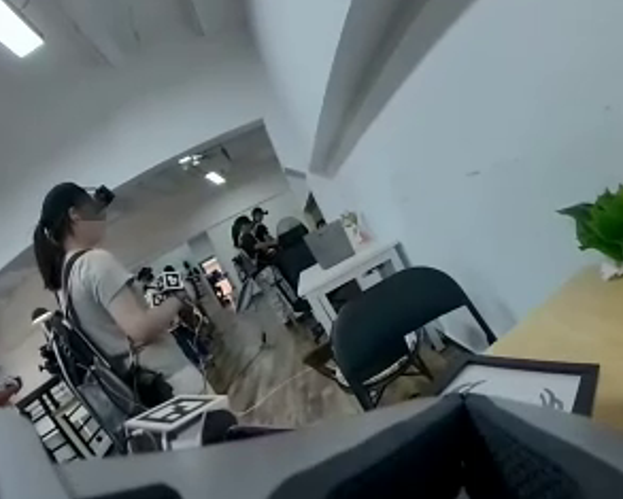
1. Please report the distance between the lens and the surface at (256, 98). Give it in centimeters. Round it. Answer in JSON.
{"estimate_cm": 325}
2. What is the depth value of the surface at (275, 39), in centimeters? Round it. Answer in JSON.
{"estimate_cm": 193}
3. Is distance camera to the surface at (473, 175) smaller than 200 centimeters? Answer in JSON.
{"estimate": true}
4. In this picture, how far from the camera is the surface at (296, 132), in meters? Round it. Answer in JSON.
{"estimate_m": 2.96}
